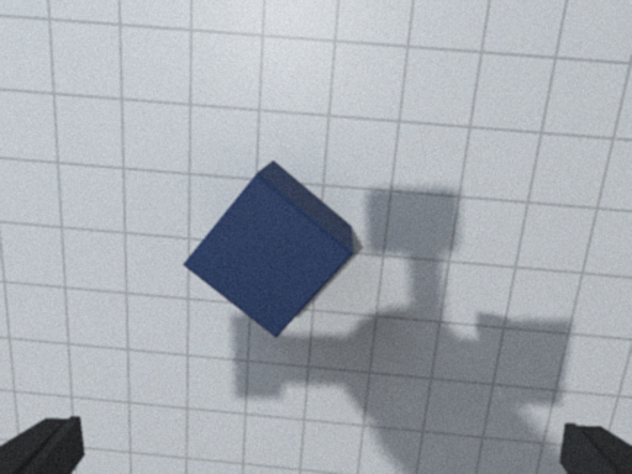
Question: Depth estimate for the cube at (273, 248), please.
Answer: About 18.4 cm.

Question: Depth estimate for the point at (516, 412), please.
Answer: About 24.9 cm.

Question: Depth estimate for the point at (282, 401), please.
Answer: About 25.4 cm.

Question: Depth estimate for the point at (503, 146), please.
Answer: About 21.6 cm.

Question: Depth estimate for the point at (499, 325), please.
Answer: About 23.7 cm.

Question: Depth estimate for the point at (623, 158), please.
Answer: About 21.5 cm.

